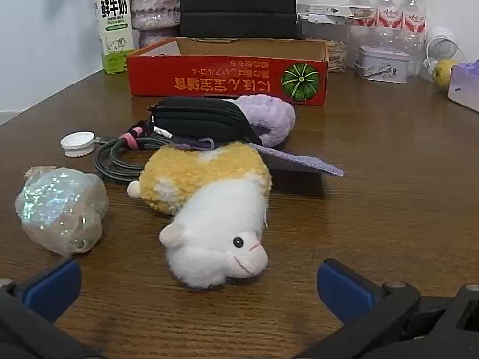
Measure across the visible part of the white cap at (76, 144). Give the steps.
Actual size ≈ 4.1 cm
Opposite edges: (62, 149), (96, 139)
Size in the image = √((96 − 62)² + (149 − 139)²) = 35 px
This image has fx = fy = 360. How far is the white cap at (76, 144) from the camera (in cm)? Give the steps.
Distance from the camera = focal length × actual size / size in the image = 360 × 4.1 / 35 = 42.2 cm
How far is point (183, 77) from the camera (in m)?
0.562
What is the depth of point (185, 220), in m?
0.216
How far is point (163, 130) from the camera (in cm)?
28.0
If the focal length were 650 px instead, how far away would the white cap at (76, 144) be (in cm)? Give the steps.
Distance from the camera = focal length × actual size / size in the image = 650 × 4.1 / 35 = 76.1 cm
